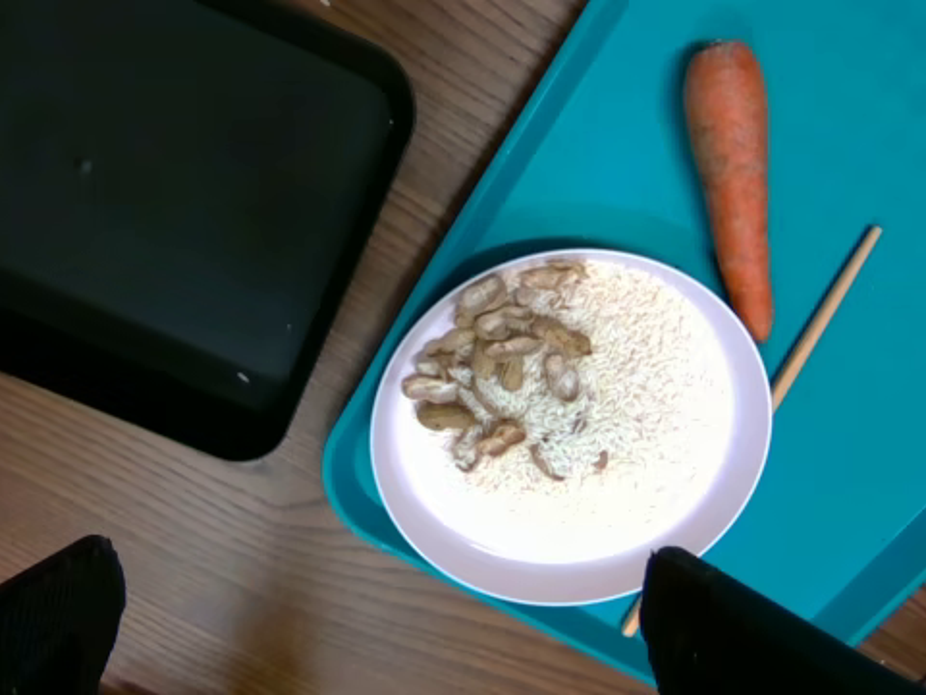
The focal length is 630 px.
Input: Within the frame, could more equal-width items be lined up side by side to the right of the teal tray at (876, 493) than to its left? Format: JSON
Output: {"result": "no"}
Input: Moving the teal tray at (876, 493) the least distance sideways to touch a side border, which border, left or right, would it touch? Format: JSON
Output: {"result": "right"}
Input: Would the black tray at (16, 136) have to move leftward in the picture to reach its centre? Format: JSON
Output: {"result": "no"}
